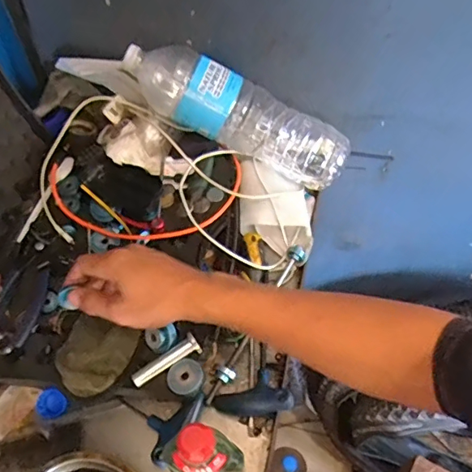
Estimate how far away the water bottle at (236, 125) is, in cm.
64.9
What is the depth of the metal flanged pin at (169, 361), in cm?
52.8
